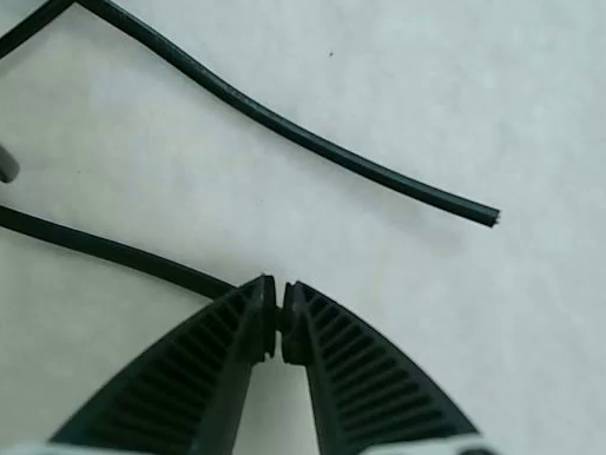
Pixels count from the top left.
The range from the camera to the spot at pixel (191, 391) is 9.4 cm.
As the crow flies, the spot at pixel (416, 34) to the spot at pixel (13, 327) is 12.7 cm.
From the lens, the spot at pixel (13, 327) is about 13.6 cm away.
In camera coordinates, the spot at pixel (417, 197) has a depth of 13.2 cm.
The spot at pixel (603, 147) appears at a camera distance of 13.1 cm.
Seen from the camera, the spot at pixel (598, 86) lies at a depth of 13.3 cm.
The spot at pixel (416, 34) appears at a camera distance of 13.6 cm.
